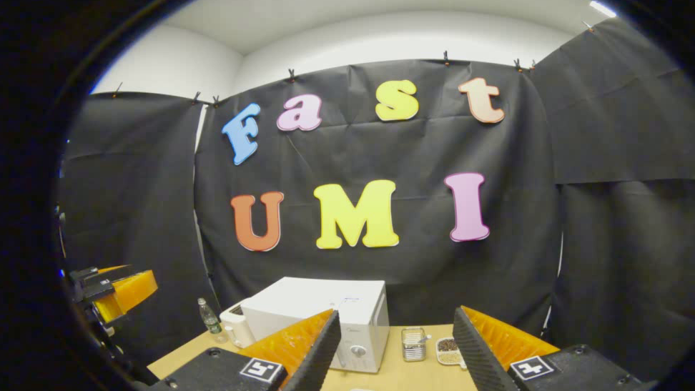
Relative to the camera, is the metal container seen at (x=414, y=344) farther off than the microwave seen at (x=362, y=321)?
yes

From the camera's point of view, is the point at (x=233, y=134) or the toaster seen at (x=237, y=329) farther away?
the point at (x=233, y=134)

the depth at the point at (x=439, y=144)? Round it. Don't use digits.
eighty-nine centimetres

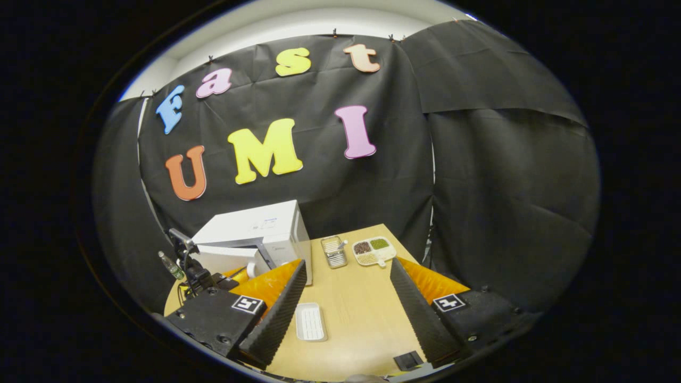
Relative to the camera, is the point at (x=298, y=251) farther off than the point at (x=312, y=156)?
no

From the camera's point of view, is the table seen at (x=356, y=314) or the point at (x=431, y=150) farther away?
the point at (x=431, y=150)

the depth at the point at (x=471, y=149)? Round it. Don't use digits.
sixty centimetres

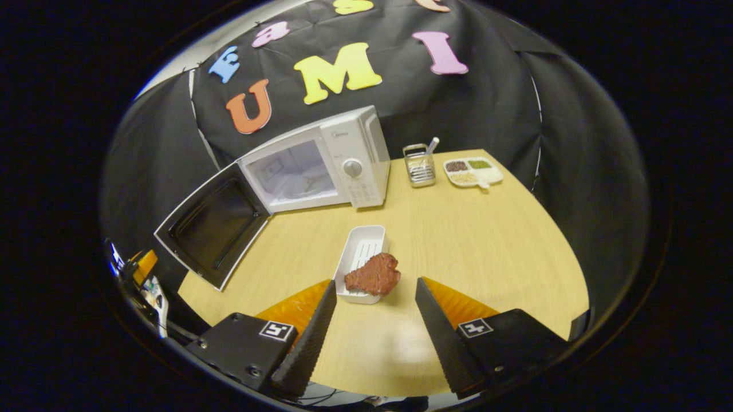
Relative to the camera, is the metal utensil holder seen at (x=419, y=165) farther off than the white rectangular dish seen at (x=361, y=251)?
yes

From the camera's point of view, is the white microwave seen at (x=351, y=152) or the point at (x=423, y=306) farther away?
the white microwave seen at (x=351, y=152)

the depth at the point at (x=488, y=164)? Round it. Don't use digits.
forty-six centimetres

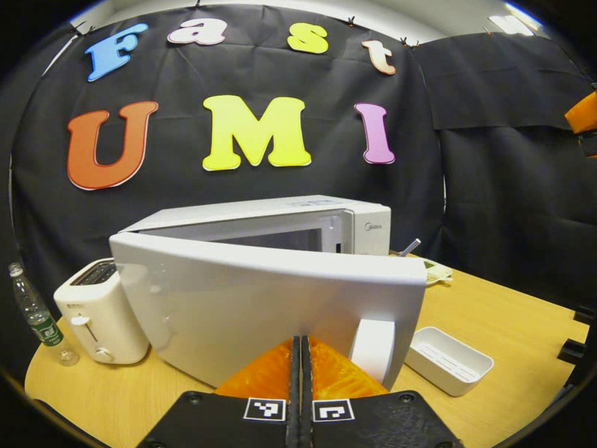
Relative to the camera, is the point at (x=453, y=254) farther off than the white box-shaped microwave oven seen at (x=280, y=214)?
yes

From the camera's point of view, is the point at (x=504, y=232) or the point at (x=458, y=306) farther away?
the point at (x=504, y=232)

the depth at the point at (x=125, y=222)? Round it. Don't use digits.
fifty-two centimetres

